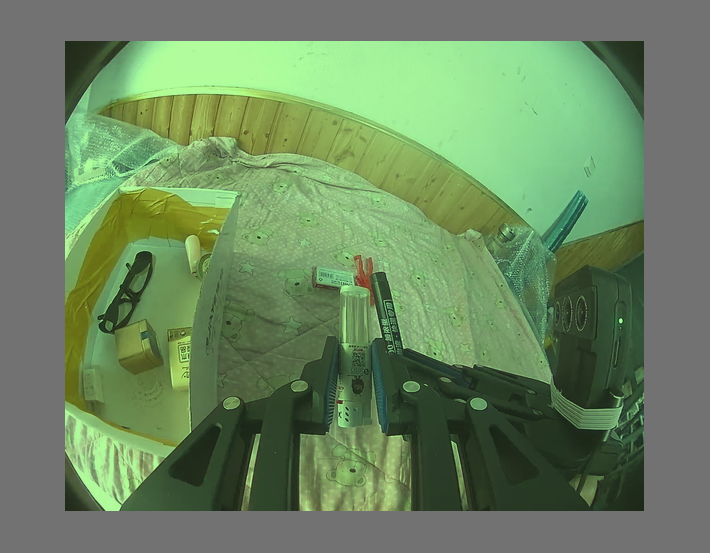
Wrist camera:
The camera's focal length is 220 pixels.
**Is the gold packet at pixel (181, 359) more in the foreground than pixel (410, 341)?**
Yes

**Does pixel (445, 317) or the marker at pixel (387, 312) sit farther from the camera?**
pixel (445, 317)

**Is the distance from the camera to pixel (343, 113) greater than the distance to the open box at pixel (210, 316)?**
Yes

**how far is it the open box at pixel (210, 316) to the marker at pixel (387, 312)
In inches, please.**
6.7

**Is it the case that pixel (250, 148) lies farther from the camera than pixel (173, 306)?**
Yes

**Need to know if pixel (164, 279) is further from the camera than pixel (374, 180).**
No

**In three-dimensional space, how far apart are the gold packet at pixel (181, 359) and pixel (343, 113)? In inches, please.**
24.6

